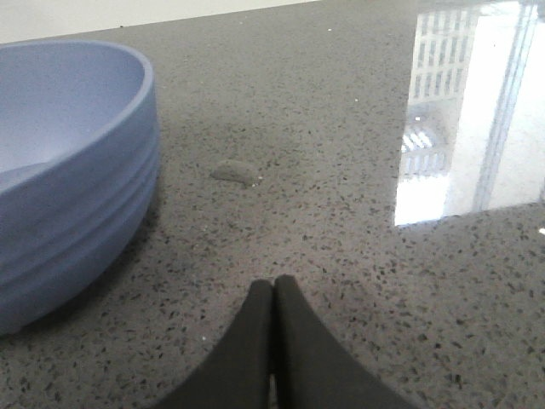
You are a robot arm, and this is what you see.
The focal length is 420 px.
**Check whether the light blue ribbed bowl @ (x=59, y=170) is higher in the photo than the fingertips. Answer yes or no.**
Yes

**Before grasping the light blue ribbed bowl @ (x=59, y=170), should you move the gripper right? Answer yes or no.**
No

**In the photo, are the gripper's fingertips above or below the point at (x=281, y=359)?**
Above

